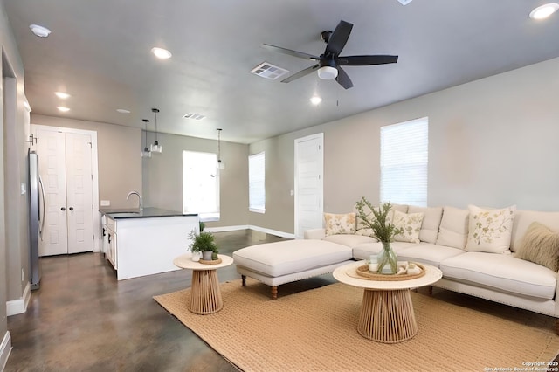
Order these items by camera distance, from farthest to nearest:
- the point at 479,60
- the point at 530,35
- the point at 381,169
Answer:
the point at 381,169, the point at 479,60, the point at 530,35

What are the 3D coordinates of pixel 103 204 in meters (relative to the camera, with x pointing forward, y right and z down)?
(5.88, -3.62, 0.39)

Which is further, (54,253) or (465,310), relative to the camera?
(54,253)

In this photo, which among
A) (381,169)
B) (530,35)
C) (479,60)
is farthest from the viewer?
(381,169)

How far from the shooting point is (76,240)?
18.3 feet

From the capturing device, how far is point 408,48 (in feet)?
9.62

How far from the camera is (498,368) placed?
187 cm

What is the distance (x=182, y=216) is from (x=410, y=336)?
3324 mm

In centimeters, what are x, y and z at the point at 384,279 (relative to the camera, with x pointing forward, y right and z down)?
(224, 82, 73)

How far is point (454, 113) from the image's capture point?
13.3 feet

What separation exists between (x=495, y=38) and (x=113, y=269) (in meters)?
5.58

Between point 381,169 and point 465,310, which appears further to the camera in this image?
point 381,169

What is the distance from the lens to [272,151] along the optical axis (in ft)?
25.0

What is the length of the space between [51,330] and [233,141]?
20.7 feet

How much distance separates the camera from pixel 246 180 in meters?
8.69

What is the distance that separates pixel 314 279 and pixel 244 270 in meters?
1.04

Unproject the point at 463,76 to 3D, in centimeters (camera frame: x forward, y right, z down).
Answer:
(367, 236, -140)

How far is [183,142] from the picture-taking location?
744 centimetres

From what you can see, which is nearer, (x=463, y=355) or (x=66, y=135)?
(x=463, y=355)

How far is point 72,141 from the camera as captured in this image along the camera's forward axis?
5562 millimetres

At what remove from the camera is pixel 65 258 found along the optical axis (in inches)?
206

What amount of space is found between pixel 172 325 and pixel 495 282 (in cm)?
291

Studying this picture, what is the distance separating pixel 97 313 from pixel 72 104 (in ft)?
11.8
